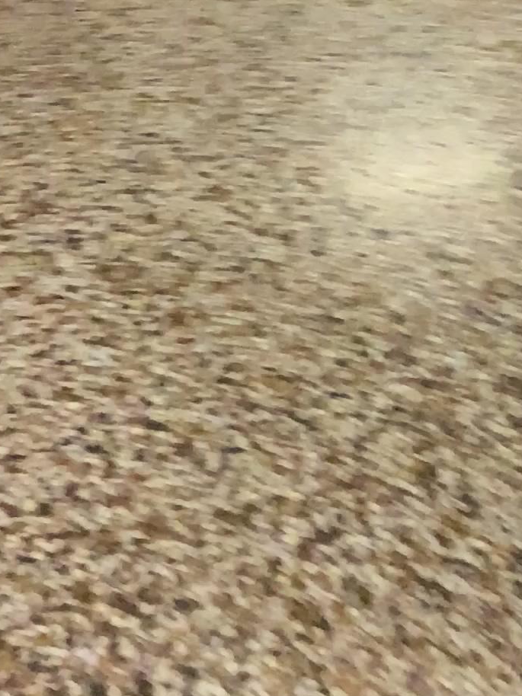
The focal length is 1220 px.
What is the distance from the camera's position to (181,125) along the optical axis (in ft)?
7.65

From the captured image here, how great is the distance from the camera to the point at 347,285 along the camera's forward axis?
1.91 meters

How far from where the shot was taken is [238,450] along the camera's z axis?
169 centimetres

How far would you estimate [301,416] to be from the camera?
1713mm

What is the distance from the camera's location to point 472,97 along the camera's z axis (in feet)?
7.49

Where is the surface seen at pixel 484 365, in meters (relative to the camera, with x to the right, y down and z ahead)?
(0.32, 0.03, 1.73)

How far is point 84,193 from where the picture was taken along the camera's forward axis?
7.21 feet

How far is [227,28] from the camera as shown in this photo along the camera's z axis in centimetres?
262

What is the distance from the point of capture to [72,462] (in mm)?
1713

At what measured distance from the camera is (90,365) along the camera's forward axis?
6.09 ft
